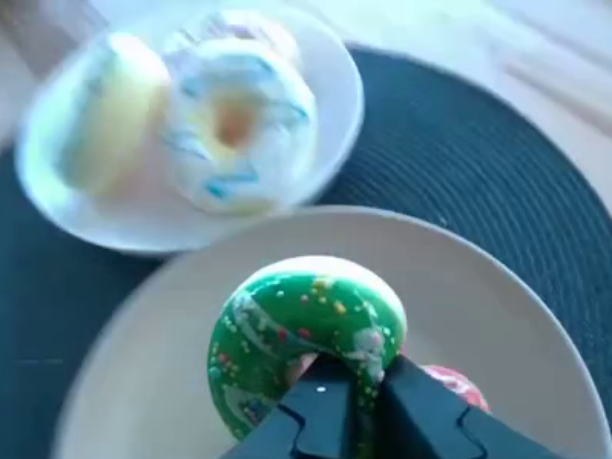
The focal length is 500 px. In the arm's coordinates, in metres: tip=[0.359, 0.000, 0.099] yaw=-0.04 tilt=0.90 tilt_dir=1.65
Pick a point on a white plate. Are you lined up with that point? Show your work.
White plate: at (140, 421)
Where the gripper would land if it went straight down: (365, 361)
Error right in the picture ~ -0.101 m
Error up in the picture ~ 0.013 m (measured in the arm's xy plane; from this camera angle, the point appears below the landing spot)
Picture right, in the arm's axes = (cos(yaw), sin(yaw)) = (cos(-0.04), sin(-0.04)) = (0.999, -0.040)
Picture up, in the arm's axes = (-sin(yaw), cos(yaw)) = (0.040, 0.999)
Move = error right * picture right + error up * picture up = -0.101 * (0.999, -0.040) + 0.013 * (0.040, 0.999) = (-0.100, 0.017) m
New position = tip + move = (0.359, 0.000) + (-0.100, 0.017) = (0.259, 0.017) m
Length of the move = sqrt((-0.100)**2 + 0.017**2) = 0.101 m
Lined up (within 0.02 m)? 0.101 >= 0.02, so no
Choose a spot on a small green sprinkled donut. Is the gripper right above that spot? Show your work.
Small green sprinkled donut: at (313, 306)
Where the gripper would land if it went straight down: (365, 361)
Error right in the picture ~ -0.008 m
Error up in the picture ~ 0.004 m
Picture right, in the arm's axes = (cos(yaw), sin(yaw)) = (cos(-0.04), sin(-0.04)) = (0.999, -0.040)
Picture up, in the arm's axes = (-sin(yaw), cos(yaw)) = (0.040, 0.999)
Move = error right * picture right + error up * picture up = -0.008 * (0.999, -0.040) + 0.004 * (0.040, 0.999) = (-0.008, 0.004) m
New position = tip + move = (0.359, 0.000) + (-0.008, 0.004) = (0.351, 0.004) m
Length of the move = sqrt((-0.008)**2 + 0.004**2) = 0.009 m
Lined up (within 0.02 m)? 0.009 < 0.02, so yes
